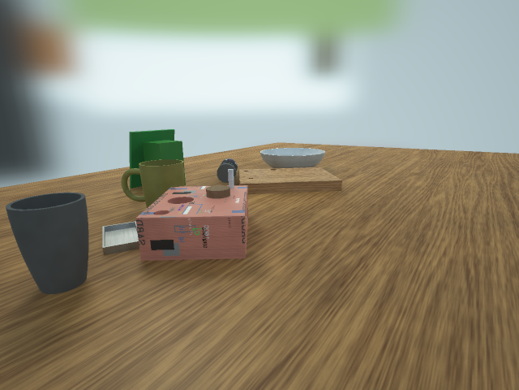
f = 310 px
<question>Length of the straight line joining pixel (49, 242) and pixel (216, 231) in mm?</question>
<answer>155 millimeters.</answer>
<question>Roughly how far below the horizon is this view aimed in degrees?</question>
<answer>15°.</answer>
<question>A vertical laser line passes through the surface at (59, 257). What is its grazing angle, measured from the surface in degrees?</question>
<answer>8°.</answer>
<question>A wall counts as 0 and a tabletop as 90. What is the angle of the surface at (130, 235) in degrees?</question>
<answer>90°.</answer>
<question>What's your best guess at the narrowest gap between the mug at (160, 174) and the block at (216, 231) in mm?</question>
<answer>18 millimeters.</answer>
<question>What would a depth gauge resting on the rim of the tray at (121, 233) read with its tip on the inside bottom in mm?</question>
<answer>8 millimeters.</answer>
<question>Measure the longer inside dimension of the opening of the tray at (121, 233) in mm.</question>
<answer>77 millimeters.</answer>
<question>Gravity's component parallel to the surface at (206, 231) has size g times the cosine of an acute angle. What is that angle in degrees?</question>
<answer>0°.</answer>
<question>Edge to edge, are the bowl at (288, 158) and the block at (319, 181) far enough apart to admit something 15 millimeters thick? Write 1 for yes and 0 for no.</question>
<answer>1</answer>
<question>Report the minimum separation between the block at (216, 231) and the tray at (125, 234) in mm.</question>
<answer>10 millimeters.</answer>
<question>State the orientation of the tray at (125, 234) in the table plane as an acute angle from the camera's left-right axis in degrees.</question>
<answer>64°.</answer>
